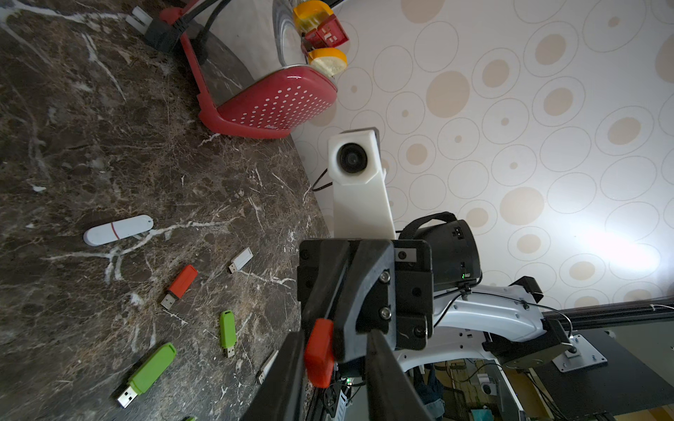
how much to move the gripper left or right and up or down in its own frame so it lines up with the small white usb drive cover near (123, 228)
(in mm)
Shift 217 millimeters left and 37 millimeters down.
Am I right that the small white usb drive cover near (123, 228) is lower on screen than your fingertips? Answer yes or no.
No.
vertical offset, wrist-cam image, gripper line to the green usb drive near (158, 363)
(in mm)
149 millimeters down in the wrist view.
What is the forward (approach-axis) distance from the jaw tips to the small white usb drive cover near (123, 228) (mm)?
146 millimeters ahead.
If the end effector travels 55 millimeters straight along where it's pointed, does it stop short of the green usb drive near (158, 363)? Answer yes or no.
Yes
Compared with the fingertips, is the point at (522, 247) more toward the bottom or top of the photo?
The point at (522, 247) is nearer the top of the photo than the fingertips.
